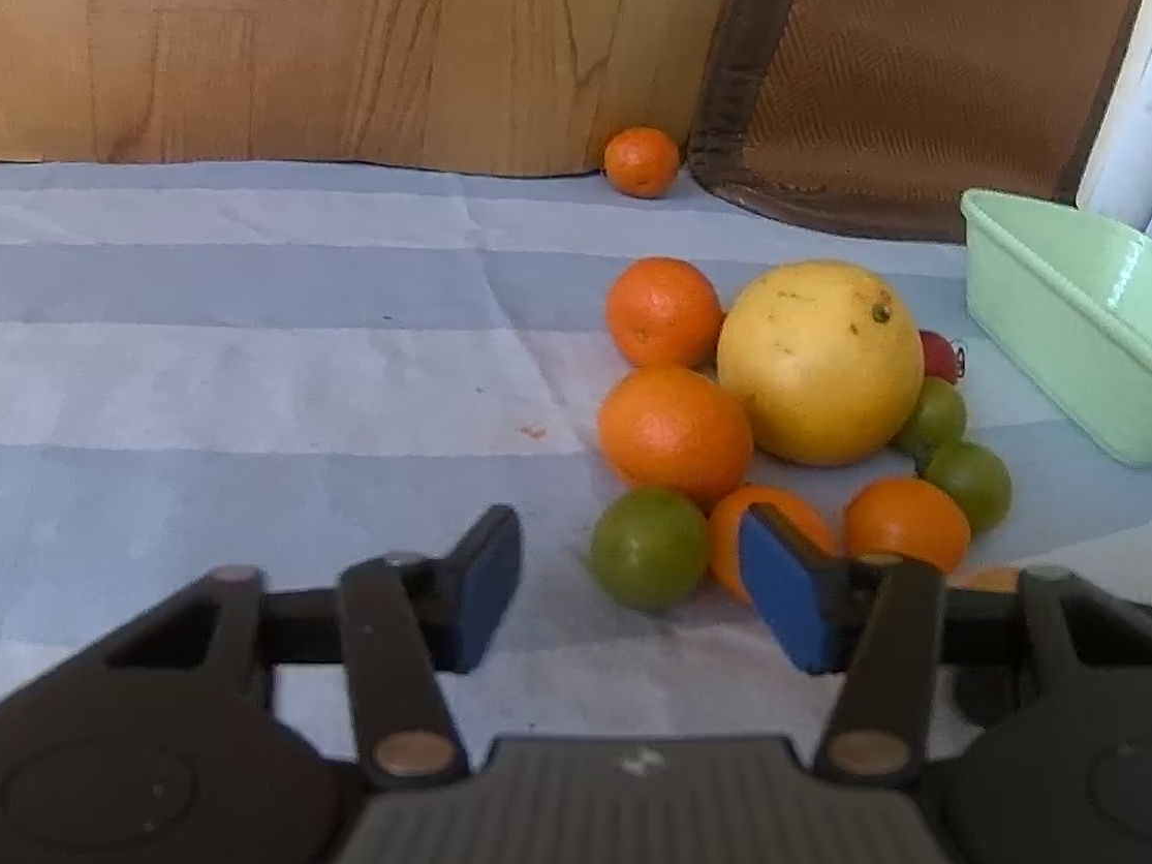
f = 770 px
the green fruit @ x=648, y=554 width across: 2.7 centimetres
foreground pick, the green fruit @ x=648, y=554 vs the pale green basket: The green fruit
